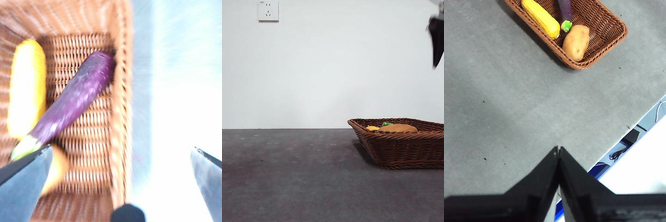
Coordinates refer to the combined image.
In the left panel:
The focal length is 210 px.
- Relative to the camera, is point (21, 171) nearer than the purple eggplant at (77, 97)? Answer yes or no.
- Yes
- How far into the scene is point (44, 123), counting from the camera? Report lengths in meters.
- About 0.257 m.
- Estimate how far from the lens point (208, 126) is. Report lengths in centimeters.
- Around 26.8 cm.
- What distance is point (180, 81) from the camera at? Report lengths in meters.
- That's 0.273 m.
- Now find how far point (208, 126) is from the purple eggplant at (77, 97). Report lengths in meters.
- Estimated: 0.172 m.
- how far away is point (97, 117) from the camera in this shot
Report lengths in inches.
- It's about 11.7 in away.
